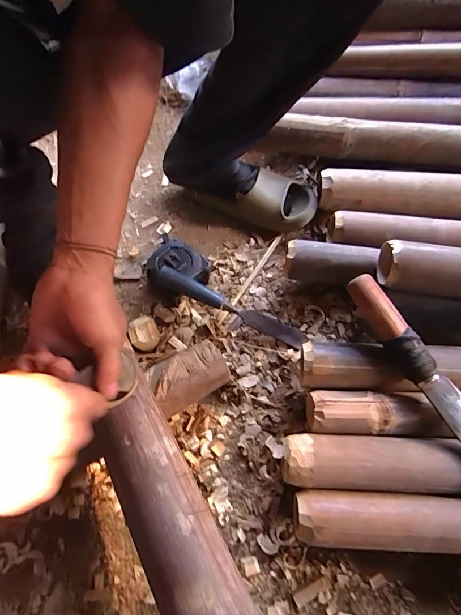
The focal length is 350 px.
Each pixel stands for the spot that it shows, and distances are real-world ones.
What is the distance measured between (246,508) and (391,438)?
0.606 feet

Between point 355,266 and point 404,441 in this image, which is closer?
point 404,441

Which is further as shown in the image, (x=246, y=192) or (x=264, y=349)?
(x=246, y=192)

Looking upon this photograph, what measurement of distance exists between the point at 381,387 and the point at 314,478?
128 millimetres

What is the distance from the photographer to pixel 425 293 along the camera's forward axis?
448 millimetres

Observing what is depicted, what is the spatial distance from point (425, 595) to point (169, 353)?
390 millimetres

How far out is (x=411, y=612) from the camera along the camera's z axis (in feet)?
1.16

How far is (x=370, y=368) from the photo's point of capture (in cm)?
40.9

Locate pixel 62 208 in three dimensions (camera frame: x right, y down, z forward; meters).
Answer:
(-0.148, -0.088, 0.311)

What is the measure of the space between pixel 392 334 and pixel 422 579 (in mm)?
253

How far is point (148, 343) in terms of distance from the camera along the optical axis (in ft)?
1.68

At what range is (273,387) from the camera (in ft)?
1.58

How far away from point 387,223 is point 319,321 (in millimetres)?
173

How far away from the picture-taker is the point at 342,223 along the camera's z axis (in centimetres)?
51.5

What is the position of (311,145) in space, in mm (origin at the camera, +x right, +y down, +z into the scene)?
(134, -268, 583)

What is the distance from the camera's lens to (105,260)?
30.6cm

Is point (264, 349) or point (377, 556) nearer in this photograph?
point (377, 556)

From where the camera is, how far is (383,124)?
1.882ft

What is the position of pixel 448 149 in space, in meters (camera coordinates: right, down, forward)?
(0.347, -0.252, 0.562)

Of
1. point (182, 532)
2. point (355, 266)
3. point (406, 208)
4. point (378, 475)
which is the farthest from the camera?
point (406, 208)

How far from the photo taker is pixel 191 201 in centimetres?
64.0

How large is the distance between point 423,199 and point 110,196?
476 mm

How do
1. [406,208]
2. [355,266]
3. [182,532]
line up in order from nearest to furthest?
[182,532] → [355,266] → [406,208]
